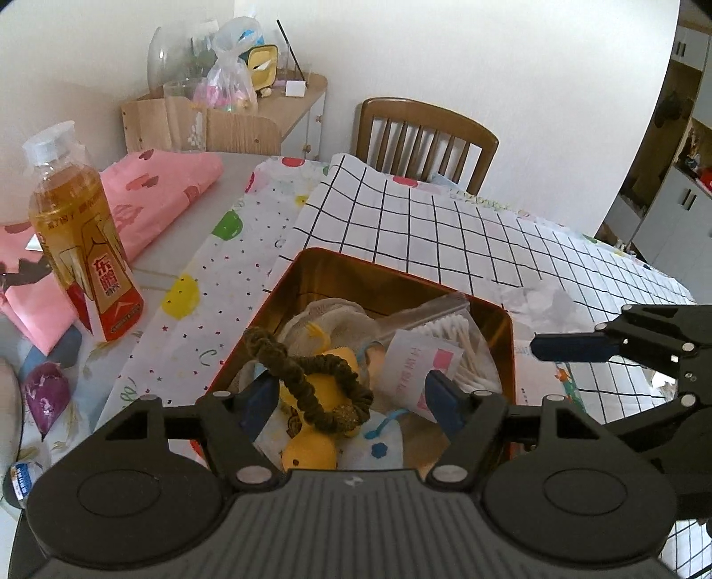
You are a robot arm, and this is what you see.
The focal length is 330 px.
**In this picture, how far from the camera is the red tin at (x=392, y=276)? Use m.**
Depth: 0.265 m.

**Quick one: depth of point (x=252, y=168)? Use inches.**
The depth is 18.8 in.

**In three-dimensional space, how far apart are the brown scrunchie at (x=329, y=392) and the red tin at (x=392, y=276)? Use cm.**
Somewhere around 12.6 cm.

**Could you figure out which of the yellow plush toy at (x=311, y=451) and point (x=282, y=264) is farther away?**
That would be point (x=282, y=264).

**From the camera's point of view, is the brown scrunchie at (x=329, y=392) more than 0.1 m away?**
yes

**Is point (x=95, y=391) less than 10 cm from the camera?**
no

